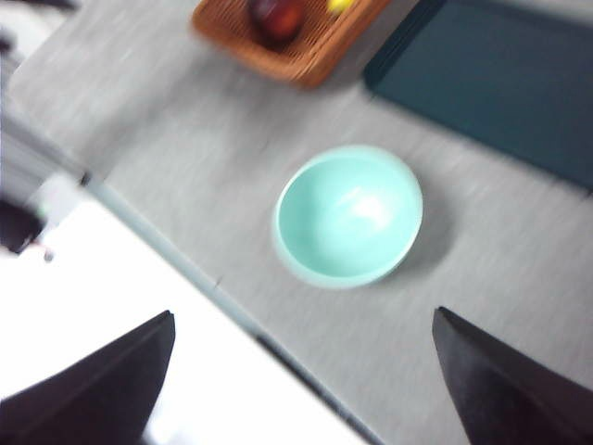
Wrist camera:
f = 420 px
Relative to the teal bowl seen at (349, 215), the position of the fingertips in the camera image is lower.
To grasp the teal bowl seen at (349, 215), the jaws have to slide right.
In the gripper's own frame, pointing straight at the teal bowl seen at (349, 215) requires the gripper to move down.
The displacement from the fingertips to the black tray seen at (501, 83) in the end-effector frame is 0.183 m right, 0.050 m up and 0.305 m forward.
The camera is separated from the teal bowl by 0.391 m.
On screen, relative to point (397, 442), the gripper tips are higher.
